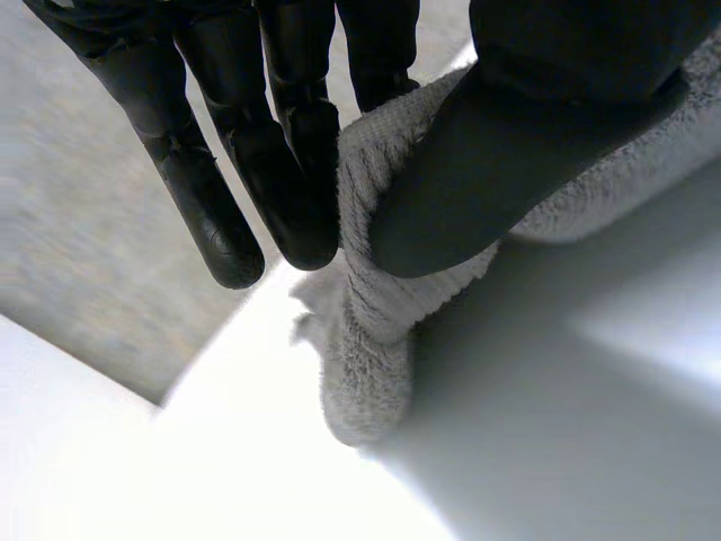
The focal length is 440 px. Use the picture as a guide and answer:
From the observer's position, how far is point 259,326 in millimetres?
532

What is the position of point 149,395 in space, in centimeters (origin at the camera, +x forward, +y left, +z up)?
(63.4, 30.6, -17.4)

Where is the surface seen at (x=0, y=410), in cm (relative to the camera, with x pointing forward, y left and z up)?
(43.9, 36.1, -13.7)

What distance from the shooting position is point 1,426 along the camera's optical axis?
426 mm

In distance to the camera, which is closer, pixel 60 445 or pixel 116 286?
pixel 60 445

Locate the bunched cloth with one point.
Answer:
(372, 327)

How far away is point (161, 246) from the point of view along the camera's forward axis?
60.1 cm

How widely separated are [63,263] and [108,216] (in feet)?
0.272

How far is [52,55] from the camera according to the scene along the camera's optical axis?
0.520 meters

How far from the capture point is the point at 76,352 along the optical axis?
594mm

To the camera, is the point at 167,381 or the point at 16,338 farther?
the point at 167,381

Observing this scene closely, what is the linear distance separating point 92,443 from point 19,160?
34.9 cm

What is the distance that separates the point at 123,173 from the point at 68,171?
6.3cm

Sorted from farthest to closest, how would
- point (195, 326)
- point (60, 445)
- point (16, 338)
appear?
1. point (195, 326)
2. point (16, 338)
3. point (60, 445)

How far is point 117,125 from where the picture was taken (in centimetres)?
55.6

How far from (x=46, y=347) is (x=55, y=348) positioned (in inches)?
0.44

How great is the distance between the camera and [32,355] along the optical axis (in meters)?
0.529

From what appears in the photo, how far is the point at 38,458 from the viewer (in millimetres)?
425
